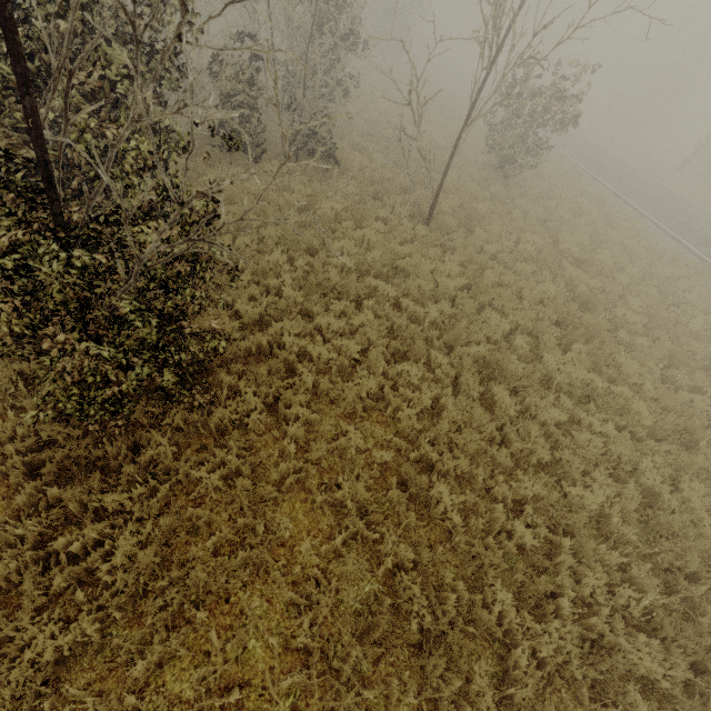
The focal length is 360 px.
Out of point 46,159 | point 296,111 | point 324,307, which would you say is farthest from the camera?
point 296,111

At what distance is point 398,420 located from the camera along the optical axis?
20.8ft

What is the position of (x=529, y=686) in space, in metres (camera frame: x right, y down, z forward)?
(1.86, 3.54, 3.80)

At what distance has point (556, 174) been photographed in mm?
19922

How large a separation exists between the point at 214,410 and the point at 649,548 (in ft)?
22.8

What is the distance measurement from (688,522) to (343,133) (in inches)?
687

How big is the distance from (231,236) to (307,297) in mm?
2447

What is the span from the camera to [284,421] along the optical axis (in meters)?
5.79

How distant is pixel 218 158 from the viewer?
37.2 feet

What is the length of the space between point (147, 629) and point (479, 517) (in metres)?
4.34

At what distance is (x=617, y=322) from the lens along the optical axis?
9758mm

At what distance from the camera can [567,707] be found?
409 cm

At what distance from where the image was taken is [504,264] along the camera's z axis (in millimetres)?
11172

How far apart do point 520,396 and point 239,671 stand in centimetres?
630

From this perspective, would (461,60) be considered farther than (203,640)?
Yes

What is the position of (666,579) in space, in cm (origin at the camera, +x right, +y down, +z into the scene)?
(464, 335, 532)

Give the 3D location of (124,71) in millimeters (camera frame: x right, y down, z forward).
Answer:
(-3040, -3743, 4688)

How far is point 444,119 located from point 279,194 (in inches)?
729

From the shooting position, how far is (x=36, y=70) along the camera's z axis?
3953 mm

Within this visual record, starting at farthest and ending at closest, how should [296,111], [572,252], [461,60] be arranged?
[461,60]
[572,252]
[296,111]

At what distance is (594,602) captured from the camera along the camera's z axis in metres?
4.95

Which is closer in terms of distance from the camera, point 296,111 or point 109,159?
point 109,159

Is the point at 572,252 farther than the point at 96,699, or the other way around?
the point at 572,252
